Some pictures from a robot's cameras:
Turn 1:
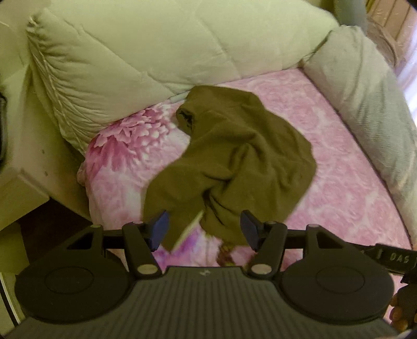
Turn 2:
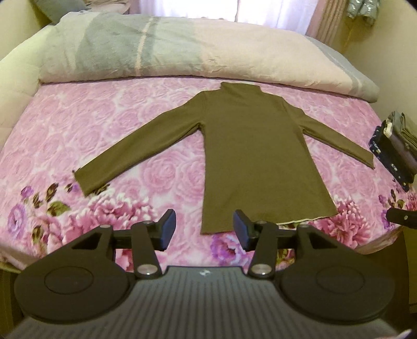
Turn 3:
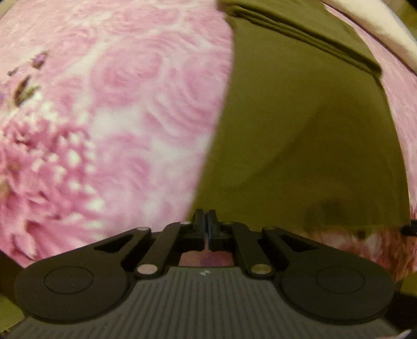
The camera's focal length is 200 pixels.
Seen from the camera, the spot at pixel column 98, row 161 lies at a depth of 17 cm.
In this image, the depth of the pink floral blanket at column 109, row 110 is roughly 19 cm.
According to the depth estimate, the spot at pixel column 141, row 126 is 19 cm from the camera.
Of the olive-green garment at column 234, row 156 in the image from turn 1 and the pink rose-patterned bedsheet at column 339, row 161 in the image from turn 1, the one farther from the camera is the pink rose-patterned bedsheet.
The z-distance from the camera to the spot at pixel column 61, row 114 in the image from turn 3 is 18 cm.
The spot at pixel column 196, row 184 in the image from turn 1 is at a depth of 31 cm.
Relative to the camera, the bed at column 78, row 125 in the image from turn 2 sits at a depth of 56 cm.
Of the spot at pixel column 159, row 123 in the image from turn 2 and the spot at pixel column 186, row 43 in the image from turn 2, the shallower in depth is the spot at pixel column 159, row 123 in the image from turn 2.
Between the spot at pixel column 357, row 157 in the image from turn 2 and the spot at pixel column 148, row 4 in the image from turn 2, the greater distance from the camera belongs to the spot at pixel column 148, row 4 in the image from turn 2.
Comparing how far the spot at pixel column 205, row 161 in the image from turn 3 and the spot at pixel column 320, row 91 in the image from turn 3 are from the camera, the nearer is the spot at pixel column 205, row 161 in the image from turn 3.
